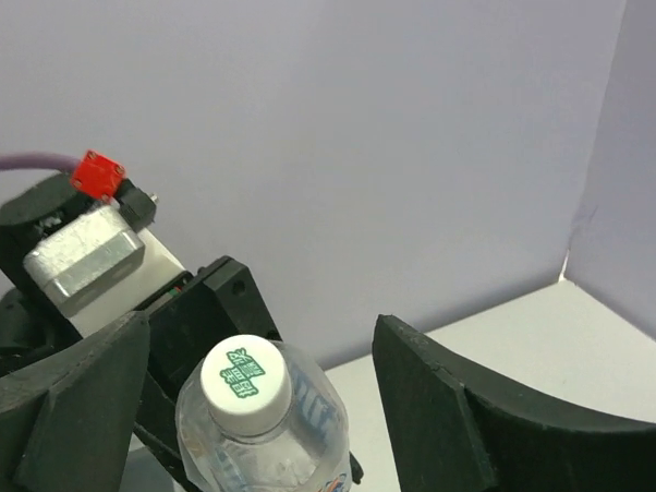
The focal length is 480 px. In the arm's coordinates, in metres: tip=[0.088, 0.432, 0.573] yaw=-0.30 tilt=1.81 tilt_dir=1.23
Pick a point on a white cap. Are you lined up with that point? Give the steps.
White cap: at (244, 381)
Going straight down, the gripper lands at: (269, 360)
Error right in the image ≈ -0.008 m
Error up in the image ≈ -0.007 m
Image right, in the arm's axes = (cos(yaw), sin(yaw)) = (cos(-0.30), sin(-0.30)) = (0.955, -0.296)
Image up, in the arm's axes = (-sin(yaw), cos(yaw)) = (0.296, 0.955)
Move = error right × image right + error up × image up = -0.008 × (0.955, -0.296) + (-0.007) × (0.296, 0.955) = (-0.010, -0.004) m
Goal = tip + move = (0.088, 0.432) + (-0.010, -0.004) = (0.078, 0.428) m
Length of the move = √((-0.010)² + (-0.004)²) = 0.011 m
Lined up (within 0.02 m)? 0.011 < 0.02, so yes
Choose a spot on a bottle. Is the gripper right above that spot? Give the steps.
Bottle: at (260, 411)
Going straight down, the gripper lands at: (269, 360)
Error right in the image ≈ -0.004 m
Error up in the image ≈ -0.016 m
Image right, in the arm's axes = (cos(yaw), sin(yaw)) = (cos(-0.30), sin(-0.30)) = (0.955, -0.296)
Image up, in the arm's axes = (-sin(yaw), cos(yaw)) = (0.296, 0.955)
Move = error right × image right + error up × image up = -0.004 × (0.955, -0.296) + (-0.016) × (0.296, 0.955) = (-0.009, -0.014) m
Goal = tip + move = (0.088, 0.432) + (-0.009, -0.014) = (0.079, 0.418) m
Length of the move = √((-0.009)² + (-0.014)²) = 0.017 m
Lined up (within 0.02 m)? 0.017 < 0.02, so yes
